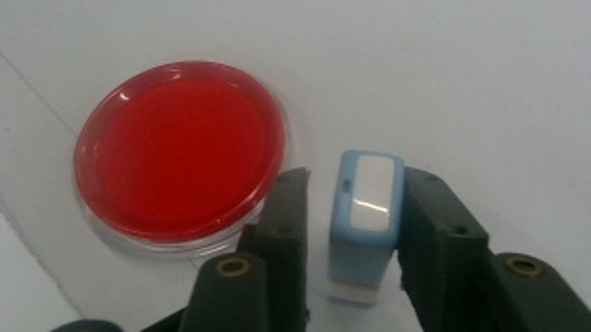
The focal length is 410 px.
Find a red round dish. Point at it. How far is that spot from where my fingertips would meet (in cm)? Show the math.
Where the fingertips would meet: pixel (348, 203), depth ≈ 11.2 cm
Red round dish: pixel (181, 145), depth ≈ 15.0 cm
Forward = object depth - fingertip depth = 15.0 - 11.2 = 3.8 cm
Right of the fingertips ≈ -5.8 cm
Down from the fingertips ≈ -1.9 cm
Total distance = √(forward² + right² + down²) = √(3.8² + (-5.8)² + (-1.9)²) = 7.2 cm
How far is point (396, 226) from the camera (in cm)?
8.8
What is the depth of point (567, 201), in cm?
15.1
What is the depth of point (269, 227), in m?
0.078
